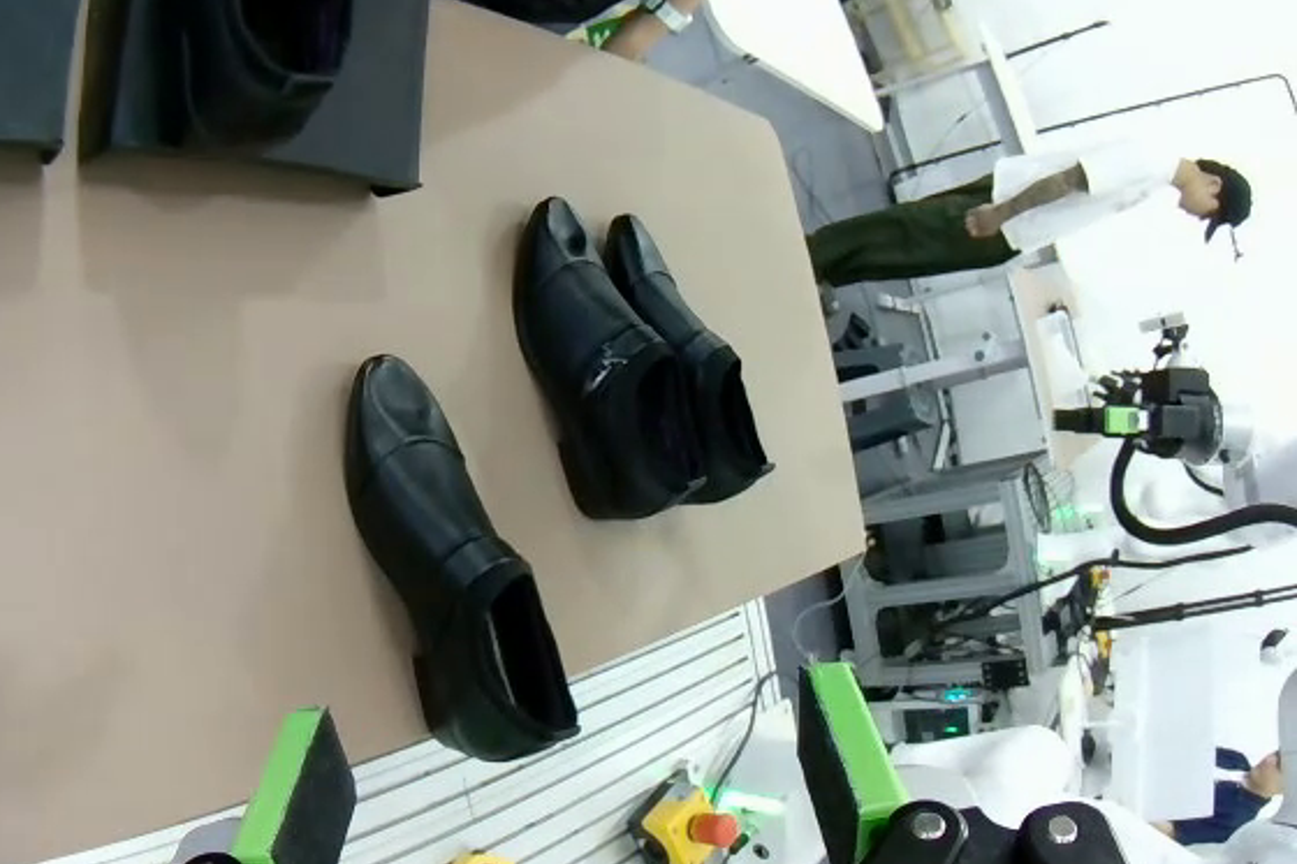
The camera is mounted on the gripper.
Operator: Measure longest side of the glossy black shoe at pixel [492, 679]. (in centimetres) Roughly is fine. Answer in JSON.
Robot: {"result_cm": 27}
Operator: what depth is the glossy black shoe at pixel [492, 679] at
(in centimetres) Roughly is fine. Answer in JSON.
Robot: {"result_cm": 48}
